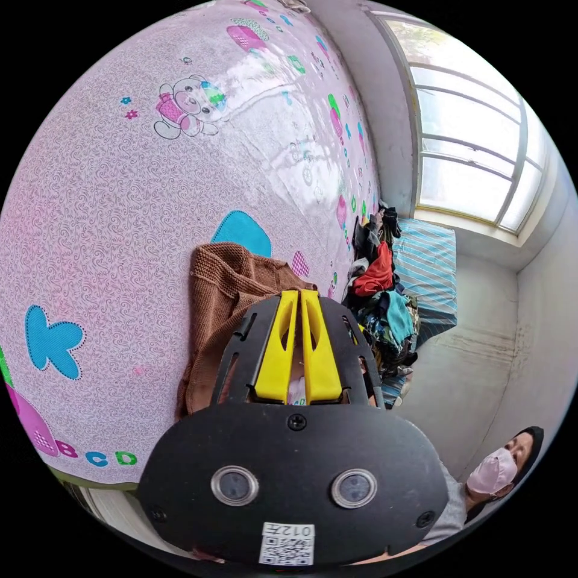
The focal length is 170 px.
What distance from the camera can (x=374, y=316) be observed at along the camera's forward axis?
3.400 ft

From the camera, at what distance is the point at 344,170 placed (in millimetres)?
627

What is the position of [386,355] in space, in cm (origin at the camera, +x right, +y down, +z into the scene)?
(71.6, 48.5, 106.4)

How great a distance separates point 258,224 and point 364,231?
87.8 centimetres

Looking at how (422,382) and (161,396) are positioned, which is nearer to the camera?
(161,396)

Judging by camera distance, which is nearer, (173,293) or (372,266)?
(173,293)

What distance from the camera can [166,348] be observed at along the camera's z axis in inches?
7.38

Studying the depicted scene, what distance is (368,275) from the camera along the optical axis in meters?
0.902

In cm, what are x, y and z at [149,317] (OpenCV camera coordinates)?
(-17.2, 3.4, 16.6)

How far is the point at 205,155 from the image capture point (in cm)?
17.7

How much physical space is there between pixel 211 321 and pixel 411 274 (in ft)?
6.264

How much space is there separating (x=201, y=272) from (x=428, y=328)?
204.5 cm

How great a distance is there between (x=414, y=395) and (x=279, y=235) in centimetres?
255.6

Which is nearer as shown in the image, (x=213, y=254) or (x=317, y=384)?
(x=317, y=384)

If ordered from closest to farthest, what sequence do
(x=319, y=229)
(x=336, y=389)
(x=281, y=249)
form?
(x=336, y=389), (x=281, y=249), (x=319, y=229)

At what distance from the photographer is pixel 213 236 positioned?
8.91 inches

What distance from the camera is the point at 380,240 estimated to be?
138.2cm

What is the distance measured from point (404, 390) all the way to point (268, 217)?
2153mm

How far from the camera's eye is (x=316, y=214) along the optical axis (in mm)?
478

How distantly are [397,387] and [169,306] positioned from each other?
6.328 ft

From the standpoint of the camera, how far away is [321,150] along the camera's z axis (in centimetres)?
43.4

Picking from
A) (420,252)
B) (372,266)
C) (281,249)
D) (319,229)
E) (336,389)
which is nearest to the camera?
(336,389)

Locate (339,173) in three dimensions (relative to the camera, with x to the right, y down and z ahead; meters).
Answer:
(0.204, -0.469, 0.583)
